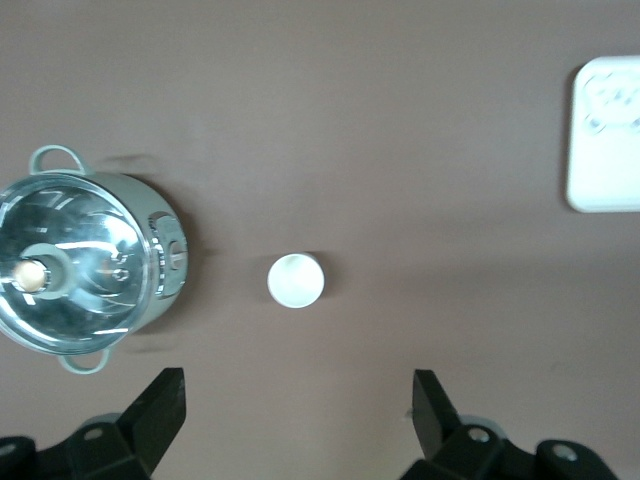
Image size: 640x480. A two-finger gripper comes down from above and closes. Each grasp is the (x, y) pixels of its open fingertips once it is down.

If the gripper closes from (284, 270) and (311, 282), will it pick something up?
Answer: No

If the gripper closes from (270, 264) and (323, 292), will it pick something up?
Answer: Yes

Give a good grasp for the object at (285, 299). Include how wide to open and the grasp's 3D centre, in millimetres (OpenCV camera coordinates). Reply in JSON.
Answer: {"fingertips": [[270, 263], [325, 289]], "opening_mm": 90, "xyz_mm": [-37, 47, 571]}

